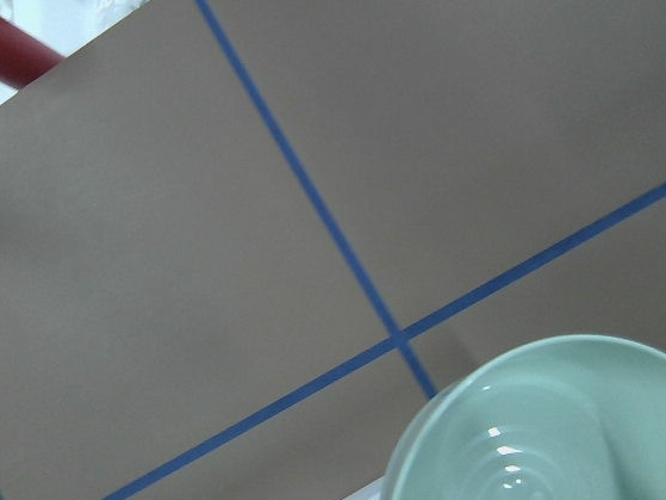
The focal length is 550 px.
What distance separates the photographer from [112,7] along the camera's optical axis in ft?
2.109

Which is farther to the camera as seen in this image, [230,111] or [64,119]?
[64,119]

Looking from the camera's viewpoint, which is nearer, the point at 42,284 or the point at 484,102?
the point at 484,102

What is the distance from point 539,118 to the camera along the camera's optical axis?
437 millimetres

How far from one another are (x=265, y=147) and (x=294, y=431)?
0.243 metres

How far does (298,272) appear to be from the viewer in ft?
1.537

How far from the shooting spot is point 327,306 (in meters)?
0.459

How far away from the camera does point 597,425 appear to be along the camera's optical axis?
21.0 centimetres

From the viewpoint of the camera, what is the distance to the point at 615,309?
40.7 centimetres

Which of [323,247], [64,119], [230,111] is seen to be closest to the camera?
[323,247]

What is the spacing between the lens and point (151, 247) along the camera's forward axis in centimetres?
50.4

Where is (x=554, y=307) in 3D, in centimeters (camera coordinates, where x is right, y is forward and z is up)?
(16.8, 41.8, -4.3)

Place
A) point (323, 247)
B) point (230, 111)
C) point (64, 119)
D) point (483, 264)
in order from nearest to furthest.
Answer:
point (483, 264) < point (323, 247) < point (230, 111) < point (64, 119)

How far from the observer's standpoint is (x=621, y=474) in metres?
0.207

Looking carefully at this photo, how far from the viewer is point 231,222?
48.8 centimetres

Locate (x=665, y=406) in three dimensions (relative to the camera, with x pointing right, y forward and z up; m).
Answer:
(0.120, 0.197, -0.056)

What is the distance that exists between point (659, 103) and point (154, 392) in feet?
1.554

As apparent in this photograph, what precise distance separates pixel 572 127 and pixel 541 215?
0.074 meters

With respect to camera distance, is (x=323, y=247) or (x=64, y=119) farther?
(x=64, y=119)

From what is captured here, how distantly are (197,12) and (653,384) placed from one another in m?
0.487

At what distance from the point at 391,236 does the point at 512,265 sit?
9.8 cm

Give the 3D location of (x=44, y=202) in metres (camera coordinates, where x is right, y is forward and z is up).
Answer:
(-0.275, 0.535, 0.046)

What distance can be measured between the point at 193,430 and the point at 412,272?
0.229 m
